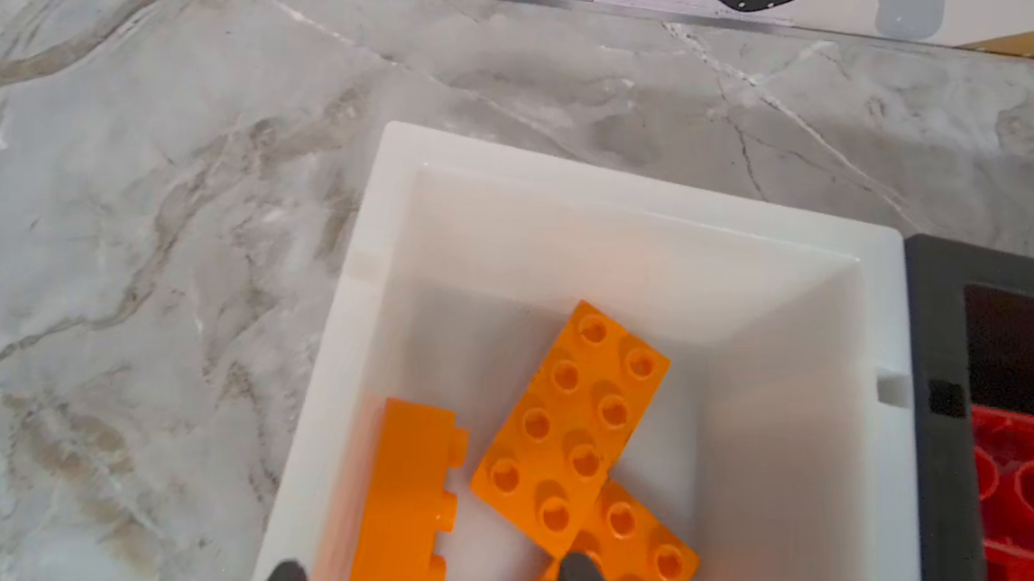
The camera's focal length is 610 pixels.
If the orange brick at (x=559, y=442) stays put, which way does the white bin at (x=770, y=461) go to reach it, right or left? left
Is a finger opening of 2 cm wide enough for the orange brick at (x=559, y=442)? nope
